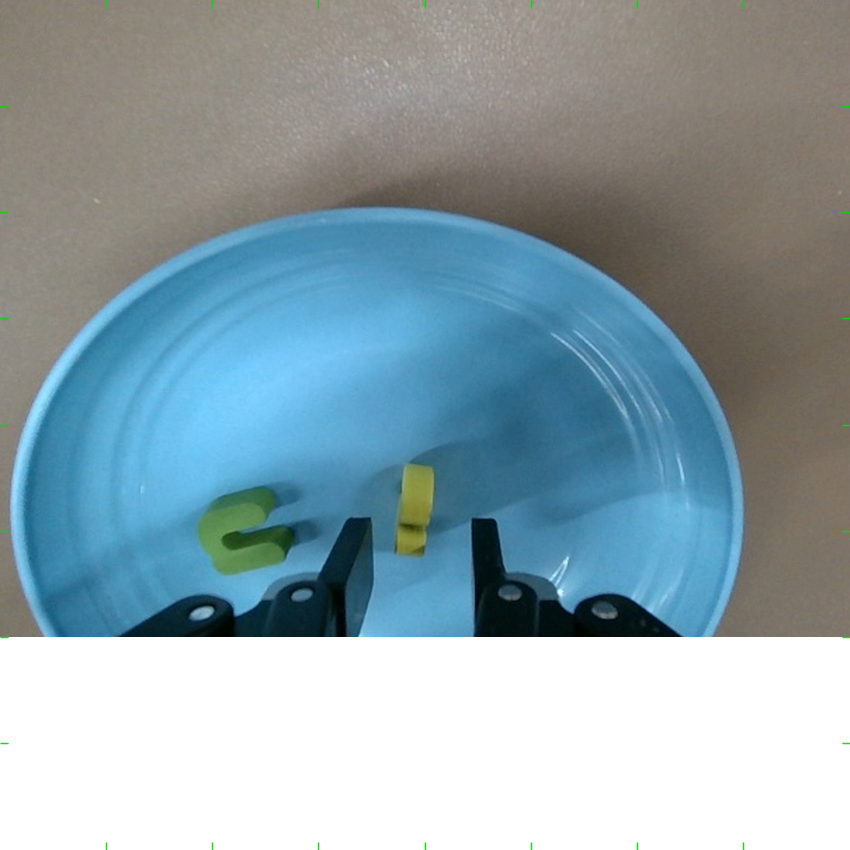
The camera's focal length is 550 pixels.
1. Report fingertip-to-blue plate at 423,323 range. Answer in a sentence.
I estimate 69 mm.
